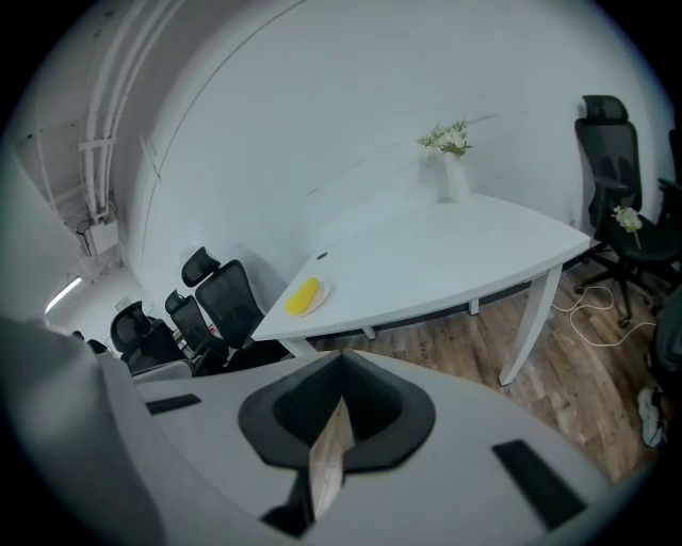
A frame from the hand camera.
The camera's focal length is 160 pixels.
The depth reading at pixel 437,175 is sixty-six centimetres.
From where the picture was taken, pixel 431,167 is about sixty-five centimetres away.
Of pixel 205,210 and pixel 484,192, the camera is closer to pixel 484,192.
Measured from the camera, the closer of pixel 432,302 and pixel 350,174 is pixel 432,302.
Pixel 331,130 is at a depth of sixty-five centimetres.
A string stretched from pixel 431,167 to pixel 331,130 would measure fifty-two centimetres.
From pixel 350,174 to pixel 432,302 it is seventy-four centimetres.
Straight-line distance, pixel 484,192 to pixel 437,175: twenty-eight centimetres.
